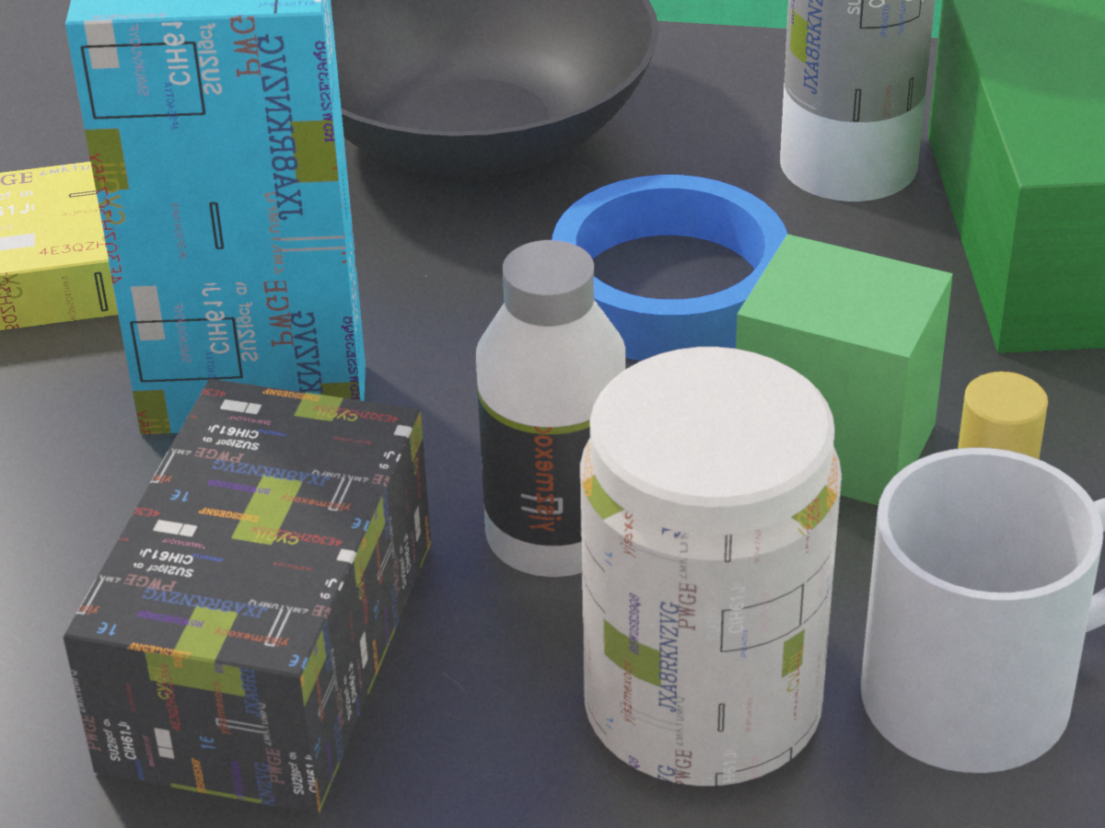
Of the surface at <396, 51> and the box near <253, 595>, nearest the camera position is the box near <253, 595>.
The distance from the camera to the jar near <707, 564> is 25.9 in.
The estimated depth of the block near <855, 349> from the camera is 31.0 in.
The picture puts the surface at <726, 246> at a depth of 37.3 in.
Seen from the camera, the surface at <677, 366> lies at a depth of 27.2 in.
